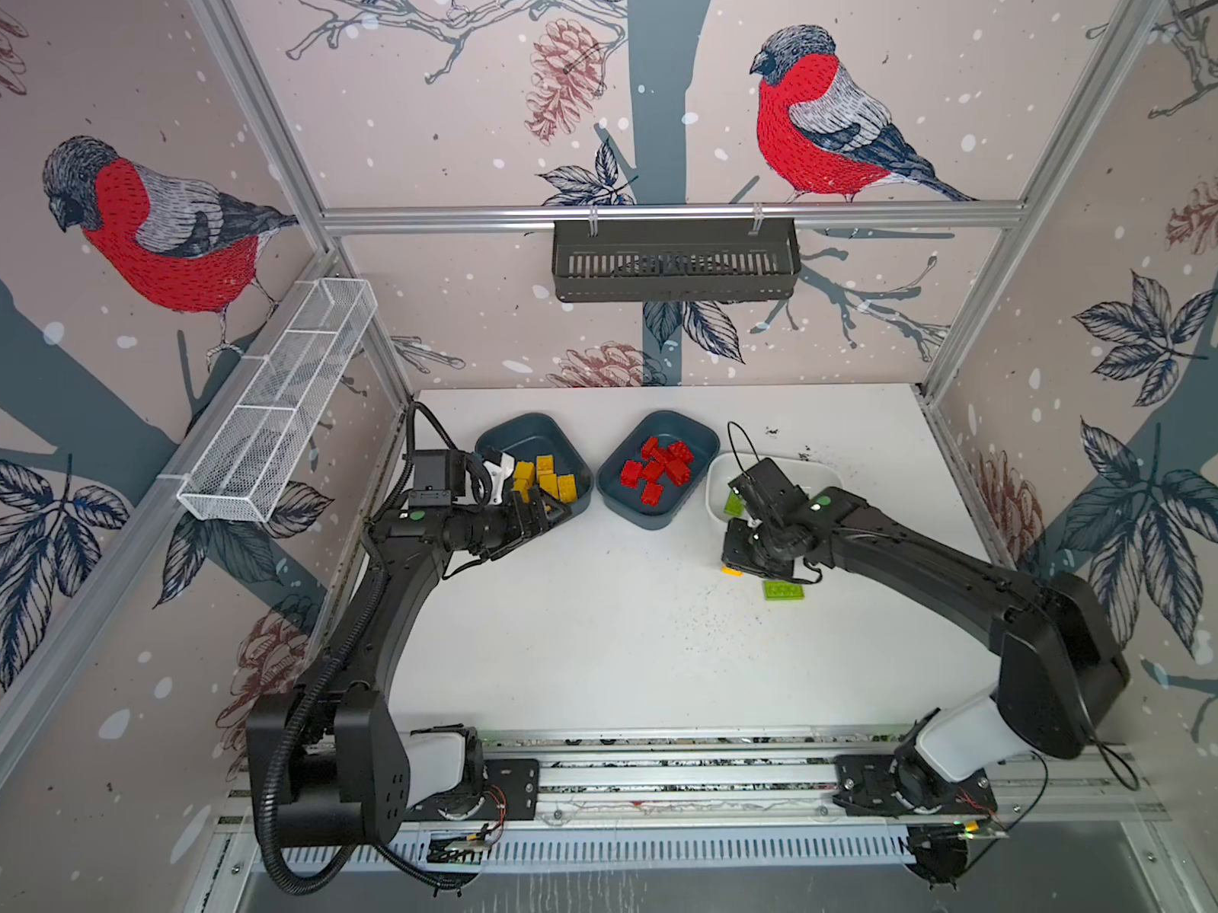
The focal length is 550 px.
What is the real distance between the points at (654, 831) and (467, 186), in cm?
101.4
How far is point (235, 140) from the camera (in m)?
0.804
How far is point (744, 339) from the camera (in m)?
1.205
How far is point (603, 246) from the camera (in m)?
0.978
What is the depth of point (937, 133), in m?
0.891
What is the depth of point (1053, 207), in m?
0.928
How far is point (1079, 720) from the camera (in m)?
0.436
